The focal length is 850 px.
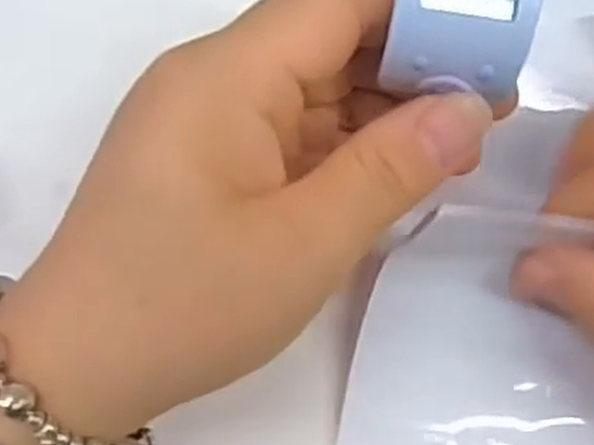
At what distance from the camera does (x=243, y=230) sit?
174 mm

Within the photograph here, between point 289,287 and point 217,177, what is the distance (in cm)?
2.7

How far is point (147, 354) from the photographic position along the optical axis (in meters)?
0.175

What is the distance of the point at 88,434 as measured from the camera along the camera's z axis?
183 mm

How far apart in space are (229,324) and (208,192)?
2.7cm

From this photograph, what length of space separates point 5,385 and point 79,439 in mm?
20

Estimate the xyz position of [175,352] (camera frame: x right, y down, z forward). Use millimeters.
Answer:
(-25, 27, 175)

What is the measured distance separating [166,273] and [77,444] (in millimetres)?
44

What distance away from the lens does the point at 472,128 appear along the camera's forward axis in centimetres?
19.2

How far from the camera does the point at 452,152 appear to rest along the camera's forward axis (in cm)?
19.3

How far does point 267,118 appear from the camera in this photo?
18.2 cm

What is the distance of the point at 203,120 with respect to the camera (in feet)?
0.573

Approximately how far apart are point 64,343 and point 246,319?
1.53 inches

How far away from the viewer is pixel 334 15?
186mm

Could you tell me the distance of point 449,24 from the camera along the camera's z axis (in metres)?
0.187

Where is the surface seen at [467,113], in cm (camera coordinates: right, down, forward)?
(3.8, -2.4, 19.1)

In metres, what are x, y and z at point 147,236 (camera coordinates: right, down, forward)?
(-0.030, 0.003, 0.175)
